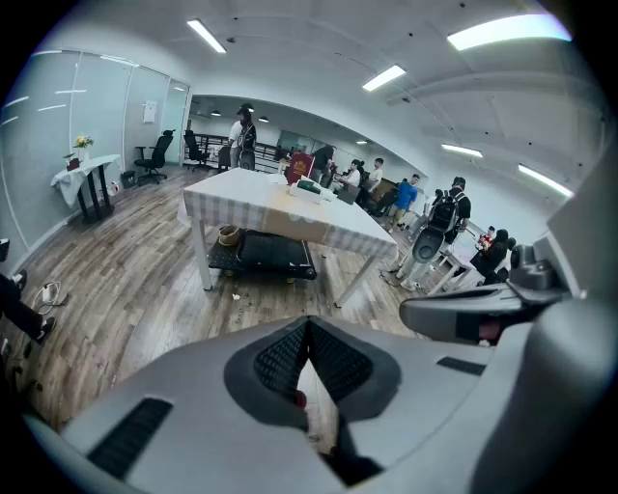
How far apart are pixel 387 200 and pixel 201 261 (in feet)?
12.116

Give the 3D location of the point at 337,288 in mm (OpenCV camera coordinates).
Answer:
(299, 447, 1500)

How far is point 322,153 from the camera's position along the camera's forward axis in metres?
2.636

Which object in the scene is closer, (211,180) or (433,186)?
(211,180)

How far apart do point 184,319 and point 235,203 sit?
843 millimetres

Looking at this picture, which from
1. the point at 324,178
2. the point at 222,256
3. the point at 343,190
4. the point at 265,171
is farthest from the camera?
the point at 265,171

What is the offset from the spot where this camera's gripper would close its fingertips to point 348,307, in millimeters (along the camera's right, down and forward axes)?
(370, 536, 1227)

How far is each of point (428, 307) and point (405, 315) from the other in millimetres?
19

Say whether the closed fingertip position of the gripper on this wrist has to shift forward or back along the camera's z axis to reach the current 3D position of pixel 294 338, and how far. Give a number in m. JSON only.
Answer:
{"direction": "back", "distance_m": 0.023}

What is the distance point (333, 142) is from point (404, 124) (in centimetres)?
238.7

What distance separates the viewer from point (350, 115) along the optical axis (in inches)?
127.65

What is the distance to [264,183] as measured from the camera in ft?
3.058

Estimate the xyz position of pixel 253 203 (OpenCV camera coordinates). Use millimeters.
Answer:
(-255, -202, 629)

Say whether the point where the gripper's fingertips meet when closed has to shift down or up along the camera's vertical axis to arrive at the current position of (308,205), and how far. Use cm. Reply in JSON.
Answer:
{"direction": "up", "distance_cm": 30.5}

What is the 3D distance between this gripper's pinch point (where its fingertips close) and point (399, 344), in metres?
0.065

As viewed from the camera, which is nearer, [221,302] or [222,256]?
[221,302]

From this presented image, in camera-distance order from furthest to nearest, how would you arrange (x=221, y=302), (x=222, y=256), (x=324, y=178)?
(x=324, y=178) > (x=222, y=256) > (x=221, y=302)

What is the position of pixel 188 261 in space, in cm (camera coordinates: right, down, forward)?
(-108.9, 13.5, 109.7)

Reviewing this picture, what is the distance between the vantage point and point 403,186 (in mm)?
3408

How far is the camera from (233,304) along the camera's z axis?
3.191 feet

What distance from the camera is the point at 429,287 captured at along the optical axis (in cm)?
222.2

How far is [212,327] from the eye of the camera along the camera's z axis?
0.781 meters

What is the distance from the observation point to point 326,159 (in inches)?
109.44

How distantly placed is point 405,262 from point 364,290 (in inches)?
41.03

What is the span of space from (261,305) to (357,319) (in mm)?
878

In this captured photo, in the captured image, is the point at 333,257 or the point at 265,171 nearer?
the point at 333,257

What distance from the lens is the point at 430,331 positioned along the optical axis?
7.4 centimetres
